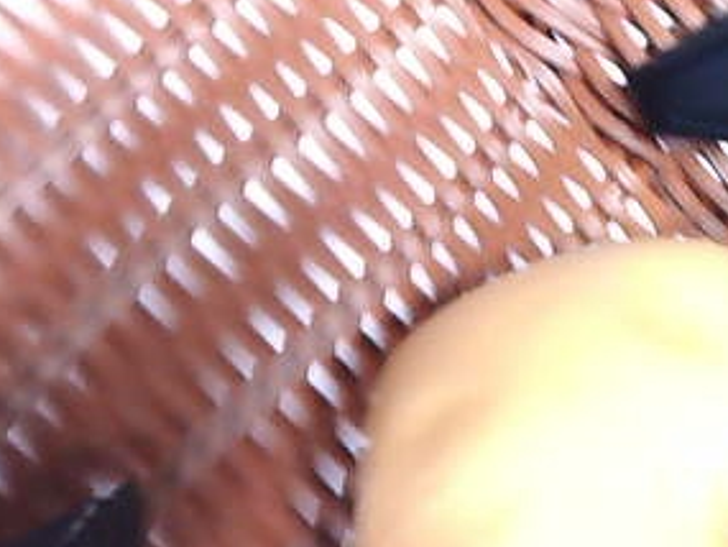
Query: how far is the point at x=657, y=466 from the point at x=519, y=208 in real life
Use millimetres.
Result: 66
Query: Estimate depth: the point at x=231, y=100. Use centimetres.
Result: 15.0
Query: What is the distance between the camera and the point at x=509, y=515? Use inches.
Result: 3.8
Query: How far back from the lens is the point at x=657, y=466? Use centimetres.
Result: 9.7
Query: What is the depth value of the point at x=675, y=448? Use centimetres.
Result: 9.7
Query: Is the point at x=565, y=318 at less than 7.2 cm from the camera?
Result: No.
